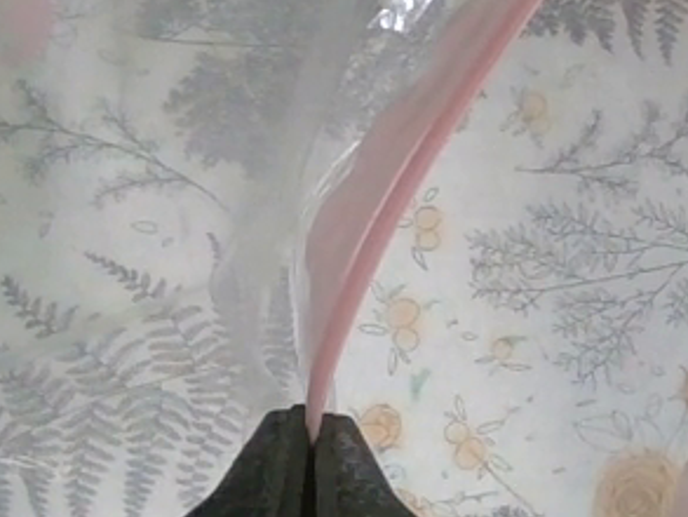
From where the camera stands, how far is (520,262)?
0.39 metres

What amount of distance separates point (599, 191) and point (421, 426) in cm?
11.7

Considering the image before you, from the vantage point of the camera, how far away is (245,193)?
364 millimetres

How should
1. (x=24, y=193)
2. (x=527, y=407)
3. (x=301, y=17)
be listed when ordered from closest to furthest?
(x=24, y=193), (x=301, y=17), (x=527, y=407)

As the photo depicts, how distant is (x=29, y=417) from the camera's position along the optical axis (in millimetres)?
344

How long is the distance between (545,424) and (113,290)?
6.88 inches

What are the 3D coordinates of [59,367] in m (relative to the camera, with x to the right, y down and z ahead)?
(-0.099, 0.038, 0.346)

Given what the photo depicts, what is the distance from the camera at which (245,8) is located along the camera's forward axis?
14.34 inches

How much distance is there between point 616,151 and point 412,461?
14.6cm

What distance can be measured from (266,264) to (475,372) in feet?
0.30

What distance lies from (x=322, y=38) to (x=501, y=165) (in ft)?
0.27

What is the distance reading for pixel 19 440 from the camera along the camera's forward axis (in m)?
0.34

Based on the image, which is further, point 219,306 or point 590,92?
point 590,92

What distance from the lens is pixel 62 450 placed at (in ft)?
1.14

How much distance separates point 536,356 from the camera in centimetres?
39.5

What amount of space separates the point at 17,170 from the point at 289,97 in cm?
9.9

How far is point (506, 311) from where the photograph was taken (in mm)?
392

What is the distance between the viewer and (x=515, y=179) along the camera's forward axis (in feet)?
1.29

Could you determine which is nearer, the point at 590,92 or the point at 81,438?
the point at 81,438

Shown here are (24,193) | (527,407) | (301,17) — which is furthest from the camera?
(527,407)

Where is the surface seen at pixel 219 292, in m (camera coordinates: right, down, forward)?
(-0.045, 0.012, 0.362)

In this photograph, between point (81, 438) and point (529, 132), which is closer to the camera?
point (81, 438)

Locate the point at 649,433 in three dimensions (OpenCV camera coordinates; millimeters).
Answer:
(124, 71, 410)
